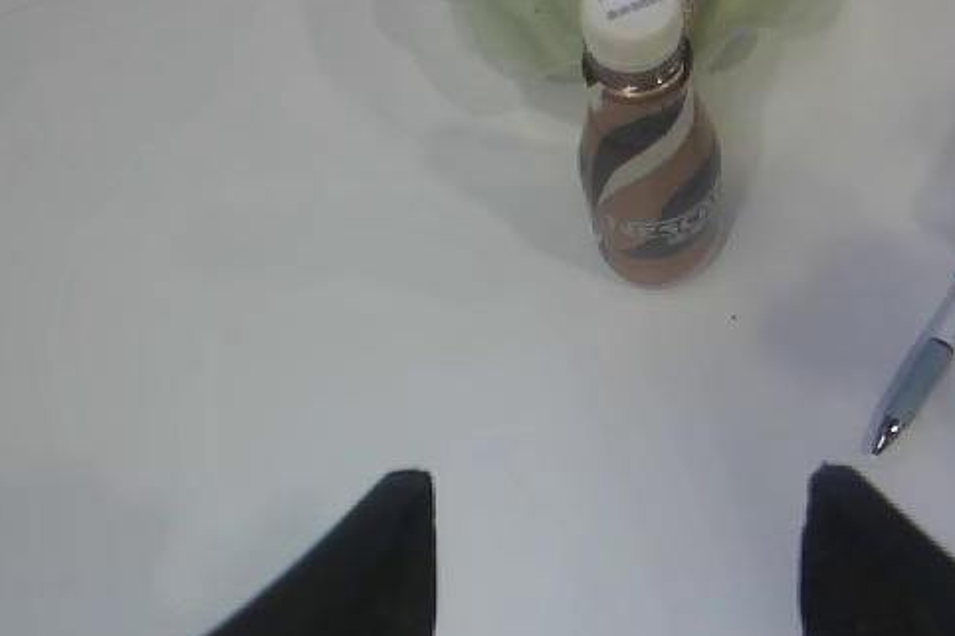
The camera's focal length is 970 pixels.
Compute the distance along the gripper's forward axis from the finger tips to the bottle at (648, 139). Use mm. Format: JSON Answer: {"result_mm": 236}
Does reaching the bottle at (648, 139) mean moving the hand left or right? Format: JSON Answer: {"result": "right"}
